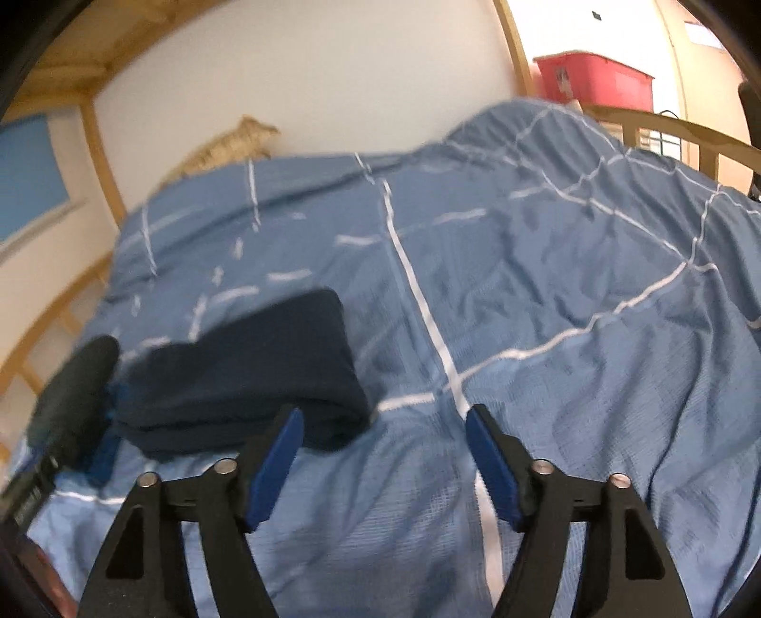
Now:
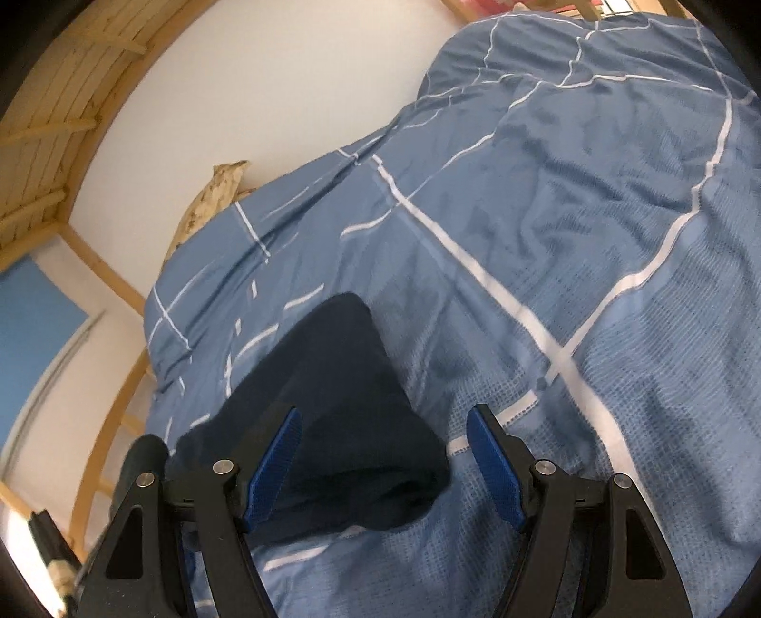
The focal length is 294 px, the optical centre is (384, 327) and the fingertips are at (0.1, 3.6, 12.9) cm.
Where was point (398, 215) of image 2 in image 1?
[385, 244]
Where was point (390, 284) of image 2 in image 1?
[361, 295]
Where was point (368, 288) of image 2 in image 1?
[343, 291]
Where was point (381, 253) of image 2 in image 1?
[361, 268]
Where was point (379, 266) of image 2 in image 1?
[356, 278]
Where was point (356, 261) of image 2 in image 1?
[338, 264]
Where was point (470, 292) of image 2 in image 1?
[415, 324]
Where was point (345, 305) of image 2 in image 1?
[325, 298]
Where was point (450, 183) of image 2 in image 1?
[434, 237]
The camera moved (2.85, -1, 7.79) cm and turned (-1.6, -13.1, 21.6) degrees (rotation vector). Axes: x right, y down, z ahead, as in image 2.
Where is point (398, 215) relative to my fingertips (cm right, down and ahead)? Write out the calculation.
Match in image 1: (385, 244)
Lens distortion: too large to triangulate
Estimated depth ≈ 31.5 cm
Right of the camera ≈ 1.6 cm
Down from the camera ≈ -12.7 cm
Offset = (right, down, depth) - fingertips = (1.6, -12.7, 31.5) - (0.1, 3.6, 12.9) = (1.5, -16.3, 18.6) cm
Would closing now pinch that exact spot? no
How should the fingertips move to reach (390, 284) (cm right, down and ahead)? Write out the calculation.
Match in image 1: (361, 295)
Lens distortion: small
Corrected for the turn = (361, 295) rotated by (1.6, 13.1, -21.6) degrees = (415, 285)
Parallax in x = 415 - 390 = 25 px
Pixels from centre = 415 - 384 = 31 px
Depth = (focal length · move right - pixels from centre · move ahead) / parallax = (294 · 2.85 - 31 · 7.79) / 25 = (837.9 - 241.49) / 25 = 596.41 / 25 = 23.9 cm
Right of the camera = (x - centre x) · depth / focal length = (390 - 384) · 23.9 / 294 = 0.5 cm
Down from the camera = (y - centre y) · depth / focal length = (284 - 327) · 23.9 / 294 = -3.5 cm
Offset = (right, down, depth) - fingertips = (0.5, -3.5, 23.9) - (0.1, 3.6, 12.9) = (0.4, -7.1, 11.0) cm
Would closing now pinch that exact spot? no
